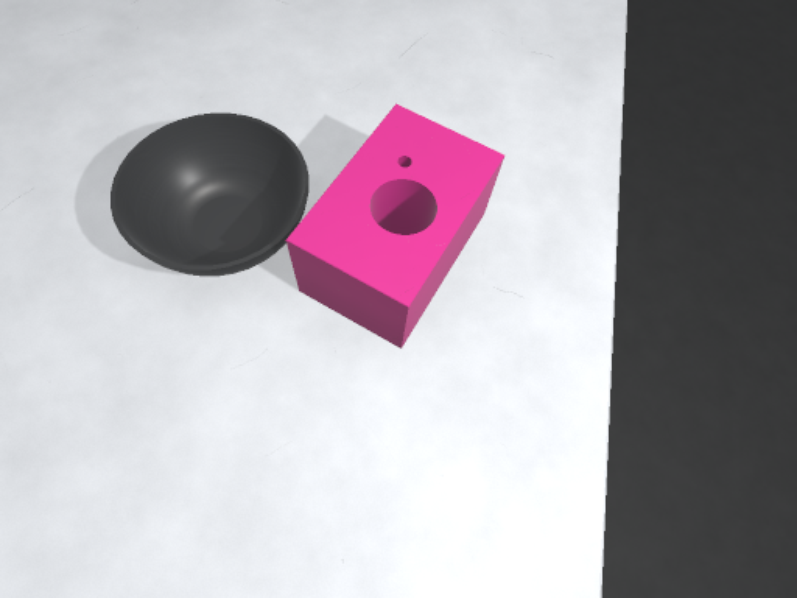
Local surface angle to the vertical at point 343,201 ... 90 degrees
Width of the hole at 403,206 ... 4.1 cm
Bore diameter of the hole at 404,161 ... 0.9 cm
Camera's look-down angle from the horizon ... 64 degrees
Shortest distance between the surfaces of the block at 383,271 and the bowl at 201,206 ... 1.1 cm
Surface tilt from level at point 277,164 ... 60 degrees
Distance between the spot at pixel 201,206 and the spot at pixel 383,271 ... 17.0 cm
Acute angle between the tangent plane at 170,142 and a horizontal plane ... 73 degrees
